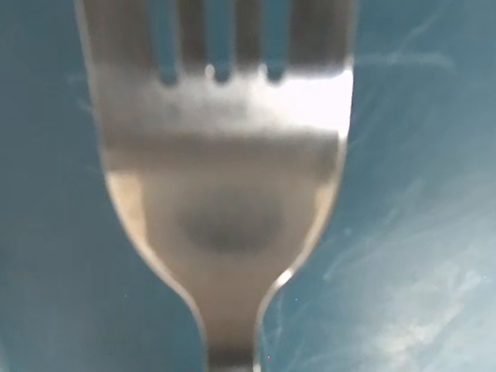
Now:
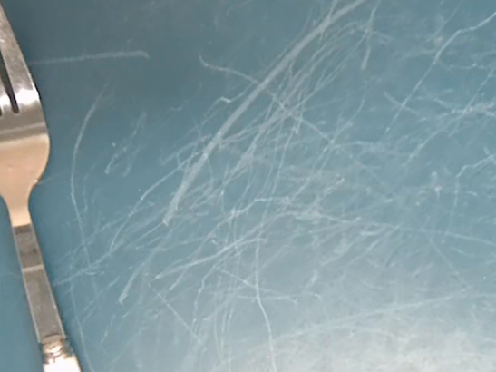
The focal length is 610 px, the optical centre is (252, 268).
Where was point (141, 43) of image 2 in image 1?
[445, 34]
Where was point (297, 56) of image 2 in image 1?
out of view
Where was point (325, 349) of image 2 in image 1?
out of view
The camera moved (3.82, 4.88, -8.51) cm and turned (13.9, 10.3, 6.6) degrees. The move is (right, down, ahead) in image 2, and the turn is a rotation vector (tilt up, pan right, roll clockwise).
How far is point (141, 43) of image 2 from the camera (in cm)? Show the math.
Same point in image 1: (445, 34)
Lens distortion: small, but non-square pixels can throw off triangulation
Depth by eye ~ 16.9 cm
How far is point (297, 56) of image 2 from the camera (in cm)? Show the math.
Same point in image 1: out of view, so can't triangulate
Depth by eye ~ 17.7 cm
